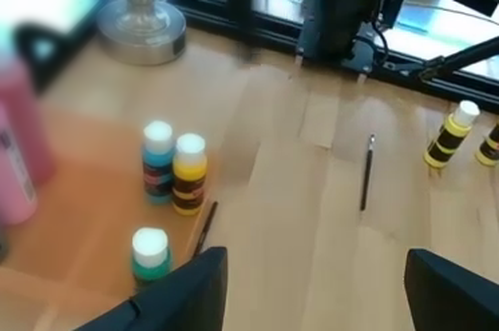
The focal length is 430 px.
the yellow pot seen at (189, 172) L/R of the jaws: left
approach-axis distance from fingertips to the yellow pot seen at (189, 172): 30.7 cm
